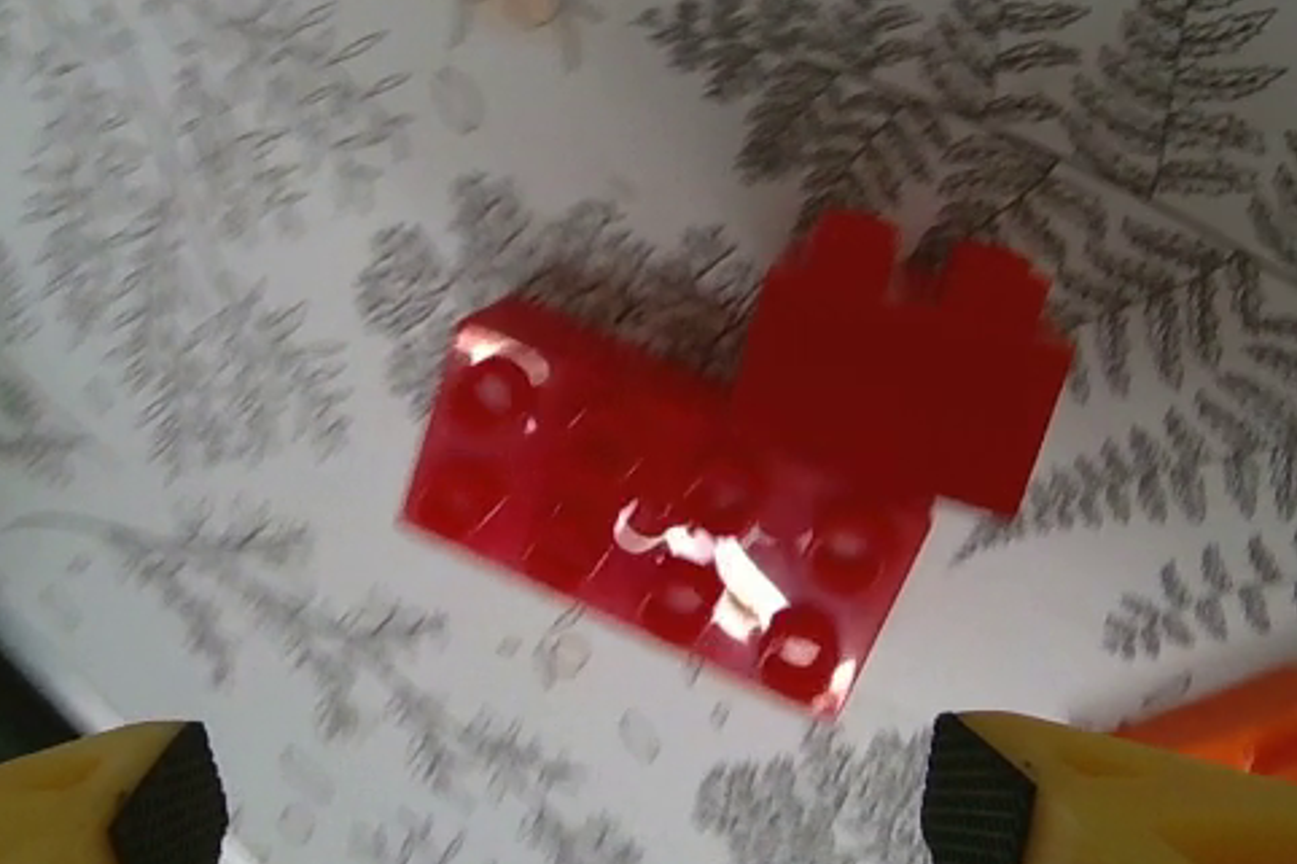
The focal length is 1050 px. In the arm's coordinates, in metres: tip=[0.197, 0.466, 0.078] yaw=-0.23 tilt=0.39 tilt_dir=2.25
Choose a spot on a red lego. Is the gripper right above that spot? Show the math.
Red lego: pixel (593, 466)
Where the gripper would land: (673, 583)
Error right in the picture ≈ -0.009 m
Error up in the picture ≈ 0.014 m
Picture right, in the arm's axes = (cos(yaw), sin(yaw)) = (cos(-0.23), sin(-0.23)) = (0.974, -0.228)
Picture up, in the arm's axes = (-sin(yaw), cos(yaw)) = (0.228, 0.974)
Move = error right * picture right + error up * picture up = -0.009 * (0.974, -0.228) + 0.014 * (0.228, 0.974) = (-0.006, 0.016) m
New position = tip + move = (0.197, 0.466) + (-0.006, 0.016) = (0.191, 0.482) m
Distance to move = sqrt((-0.006)^2 + 0.016^2) = 0.017 m
Lined up (within 0.02 m)? 0.017 < 0.02, so yes
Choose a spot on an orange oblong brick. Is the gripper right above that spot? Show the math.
Orange oblong brick: pixel (1274, 728)
Where the gripper would land: (673, 583)
Error right in the picture ≈ 0.072 m
Error up in the picture ≈ -0.017 m
Picture right, in the arm's axes = (cos(yaw), sin(yaw)) = (cos(-0.23), sin(-0.23)) = (0.974, -0.228)
Picture up, in the arm's axes = (-sin(yaw), cos(yaw)) = (0.228, 0.974)
Move = error right * picture right + error up * picture up = 0.072 * (0.974, -0.228) + (-0.017) * (0.228, 0.974) = (0.066, -0.033) m
New position = tip + move = (0.197, 0.466) + (0.066, -0.033) = (0.263, 0.433) m
Distance to move = sqrt(0.066^2 + (-0.033)^2) = 0.074 m
Lined up (within 0.02 m)? 0.074 >= 0.02, so no
